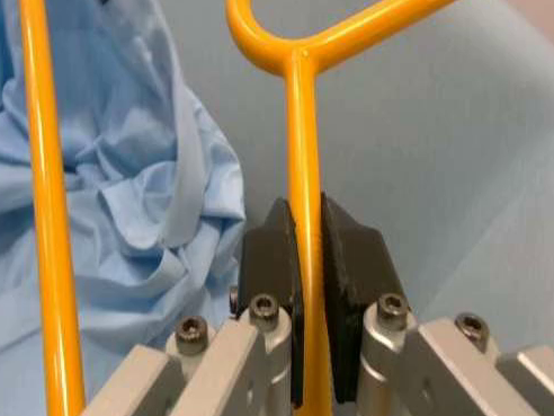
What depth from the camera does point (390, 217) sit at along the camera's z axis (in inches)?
21.46

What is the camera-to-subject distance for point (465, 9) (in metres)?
0.475

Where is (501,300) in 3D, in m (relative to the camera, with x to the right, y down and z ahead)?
(0.238, 0.074, 0.386)

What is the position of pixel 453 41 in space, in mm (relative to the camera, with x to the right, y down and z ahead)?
(222, -157, 467)

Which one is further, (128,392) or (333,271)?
(333,271)

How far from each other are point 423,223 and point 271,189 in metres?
0.234

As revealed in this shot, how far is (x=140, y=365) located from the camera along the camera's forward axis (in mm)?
73

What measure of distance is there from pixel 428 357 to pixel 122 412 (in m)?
0.060

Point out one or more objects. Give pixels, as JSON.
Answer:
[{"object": "orange hanger", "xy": [302, 136]}]

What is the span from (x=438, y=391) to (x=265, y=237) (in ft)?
0.198

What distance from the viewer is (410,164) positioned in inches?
20.38

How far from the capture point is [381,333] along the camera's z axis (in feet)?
0.284

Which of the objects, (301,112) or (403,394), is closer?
(403,394)

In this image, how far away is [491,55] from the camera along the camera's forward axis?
0.465 meters

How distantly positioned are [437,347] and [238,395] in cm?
4.0

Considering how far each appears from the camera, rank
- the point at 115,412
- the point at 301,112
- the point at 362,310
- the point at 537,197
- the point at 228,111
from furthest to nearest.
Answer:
the point at 228,111
the point at 537,197
the point at 301,112
the point at 362,310
the point at 115,412

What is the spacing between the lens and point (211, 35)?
1.893 feet

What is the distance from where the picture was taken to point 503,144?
0.471 metres
